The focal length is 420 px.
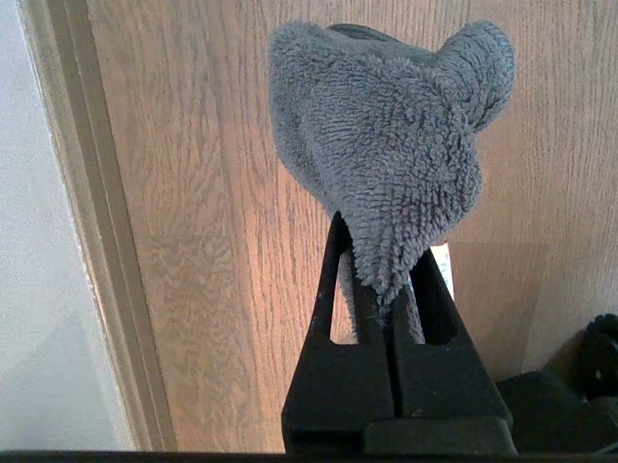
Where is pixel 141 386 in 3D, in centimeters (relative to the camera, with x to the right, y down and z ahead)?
(-21.5, 20.0, 54.9)

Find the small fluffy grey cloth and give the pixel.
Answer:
(385,148)

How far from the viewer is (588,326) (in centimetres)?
50.7

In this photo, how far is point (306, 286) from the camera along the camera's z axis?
0.520 m

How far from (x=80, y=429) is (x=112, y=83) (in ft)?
1.219

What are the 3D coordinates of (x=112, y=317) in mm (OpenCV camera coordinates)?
(-224, 99, 491)

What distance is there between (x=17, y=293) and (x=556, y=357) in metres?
0.620

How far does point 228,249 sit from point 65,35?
10.33 inches

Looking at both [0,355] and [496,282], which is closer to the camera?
[0,355]

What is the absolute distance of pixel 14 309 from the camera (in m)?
0.383

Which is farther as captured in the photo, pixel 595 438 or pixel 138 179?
pixel 138 179

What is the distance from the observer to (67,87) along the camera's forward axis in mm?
410

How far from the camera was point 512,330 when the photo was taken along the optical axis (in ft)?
1.718

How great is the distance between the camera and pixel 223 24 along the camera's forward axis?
416 mm

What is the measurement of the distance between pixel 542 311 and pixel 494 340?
0.071 metres

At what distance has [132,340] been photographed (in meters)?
0.525

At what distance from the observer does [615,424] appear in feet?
1.091
